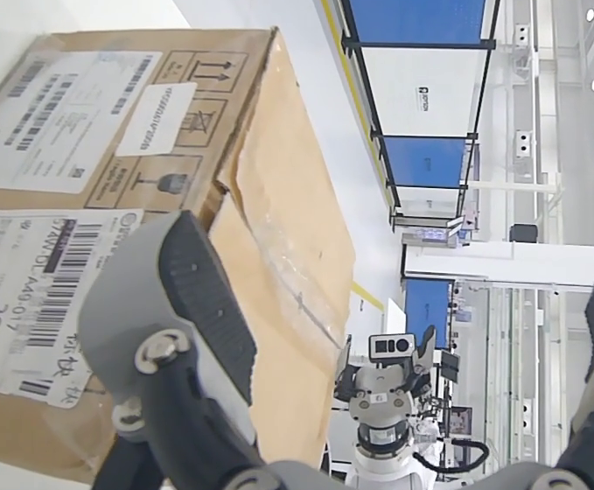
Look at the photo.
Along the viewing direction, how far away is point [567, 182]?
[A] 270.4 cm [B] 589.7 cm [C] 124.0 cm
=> B
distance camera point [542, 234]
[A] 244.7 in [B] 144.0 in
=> A
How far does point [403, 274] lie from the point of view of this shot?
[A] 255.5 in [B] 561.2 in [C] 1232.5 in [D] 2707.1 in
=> A
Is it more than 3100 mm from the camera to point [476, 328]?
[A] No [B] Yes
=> B
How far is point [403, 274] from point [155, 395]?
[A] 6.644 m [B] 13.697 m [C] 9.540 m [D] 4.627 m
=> A
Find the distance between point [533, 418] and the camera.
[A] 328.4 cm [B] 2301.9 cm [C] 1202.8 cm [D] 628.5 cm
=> D
